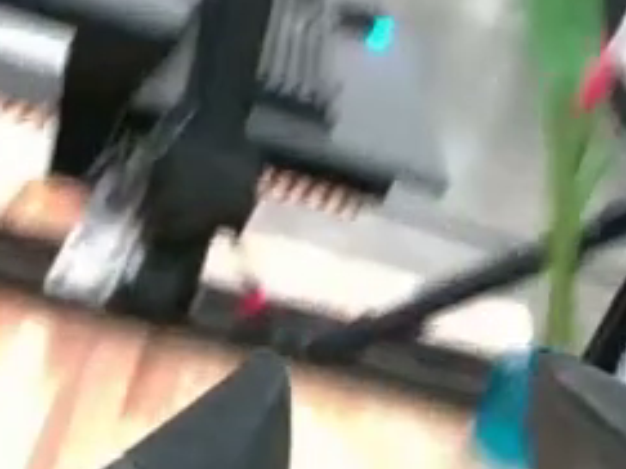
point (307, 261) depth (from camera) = 790 mm
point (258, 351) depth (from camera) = 661 mm
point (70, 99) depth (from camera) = 912 mm
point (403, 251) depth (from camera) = 2756 mm
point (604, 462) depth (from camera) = 81 mm
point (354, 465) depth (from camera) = 594 mm
